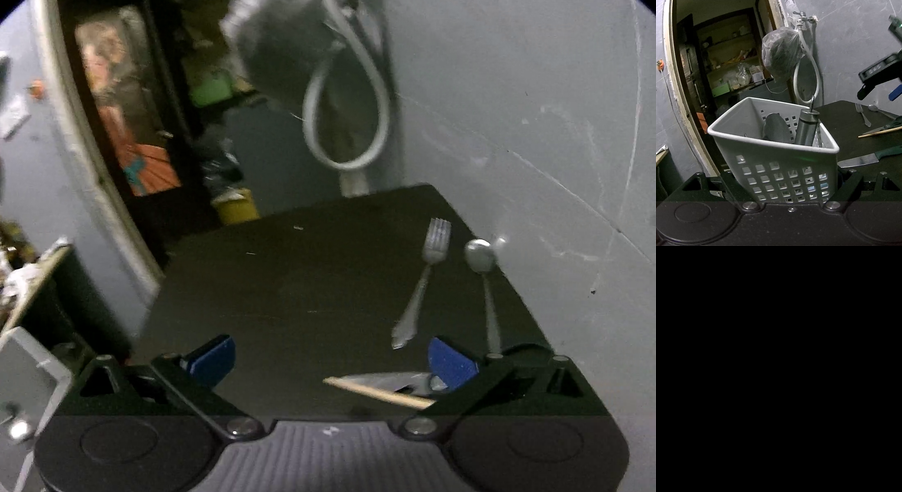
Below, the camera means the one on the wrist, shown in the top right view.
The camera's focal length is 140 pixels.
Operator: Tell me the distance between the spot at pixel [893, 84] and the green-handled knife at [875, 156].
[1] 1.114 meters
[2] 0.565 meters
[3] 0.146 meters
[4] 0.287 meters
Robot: 4
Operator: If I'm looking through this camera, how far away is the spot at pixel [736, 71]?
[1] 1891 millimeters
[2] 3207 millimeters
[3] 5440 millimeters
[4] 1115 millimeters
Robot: 1
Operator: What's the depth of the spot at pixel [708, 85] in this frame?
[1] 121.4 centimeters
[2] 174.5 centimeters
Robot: 2
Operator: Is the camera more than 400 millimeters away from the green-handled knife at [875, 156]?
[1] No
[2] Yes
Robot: 1
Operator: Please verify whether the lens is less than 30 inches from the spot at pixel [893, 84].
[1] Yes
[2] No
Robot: 1
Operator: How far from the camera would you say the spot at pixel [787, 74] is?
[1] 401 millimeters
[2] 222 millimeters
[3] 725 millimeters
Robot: 3
